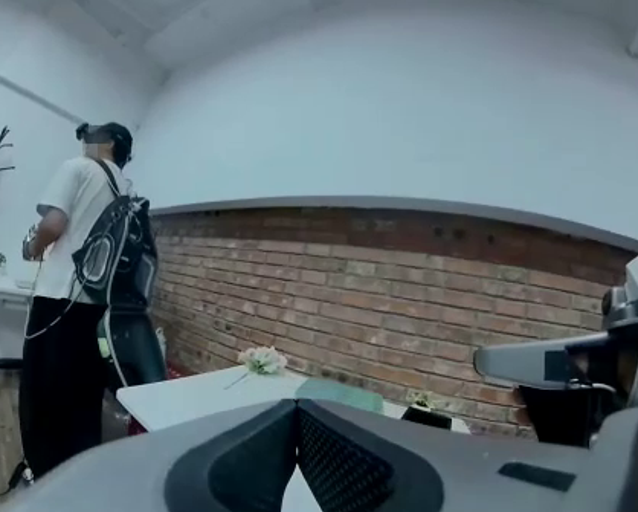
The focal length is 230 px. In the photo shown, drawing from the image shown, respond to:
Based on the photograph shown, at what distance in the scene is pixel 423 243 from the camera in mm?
829

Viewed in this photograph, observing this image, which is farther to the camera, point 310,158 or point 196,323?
point 196,323

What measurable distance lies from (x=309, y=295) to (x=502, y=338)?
723mm

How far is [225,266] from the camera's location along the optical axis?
43.24 inches

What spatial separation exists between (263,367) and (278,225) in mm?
629

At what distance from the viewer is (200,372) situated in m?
0.97

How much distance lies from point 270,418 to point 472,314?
838mm

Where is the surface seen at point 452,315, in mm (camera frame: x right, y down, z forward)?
(461, 192, 724)

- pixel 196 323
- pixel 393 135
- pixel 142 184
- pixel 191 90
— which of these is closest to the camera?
pixel 393 135

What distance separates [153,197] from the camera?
1.28 metres

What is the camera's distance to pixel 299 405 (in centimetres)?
9.0

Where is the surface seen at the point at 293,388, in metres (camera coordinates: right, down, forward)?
(-0.075, 0.428, 0.663)

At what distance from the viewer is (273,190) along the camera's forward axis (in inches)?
36.88

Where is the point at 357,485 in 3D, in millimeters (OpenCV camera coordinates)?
(15, 74, 54)

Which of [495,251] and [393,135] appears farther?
[393,135]

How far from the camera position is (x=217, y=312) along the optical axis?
40.72 inches

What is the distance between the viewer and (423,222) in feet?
2.79

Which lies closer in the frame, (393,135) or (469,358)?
(469,358)

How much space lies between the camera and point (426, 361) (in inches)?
27.71

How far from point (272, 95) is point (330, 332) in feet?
4.11

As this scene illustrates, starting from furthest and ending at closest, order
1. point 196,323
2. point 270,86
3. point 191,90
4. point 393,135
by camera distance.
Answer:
point 191,90, point 270,86, point 196,323, point 393,135

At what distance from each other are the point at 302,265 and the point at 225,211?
1.917 feet

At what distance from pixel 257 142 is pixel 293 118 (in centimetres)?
21.0
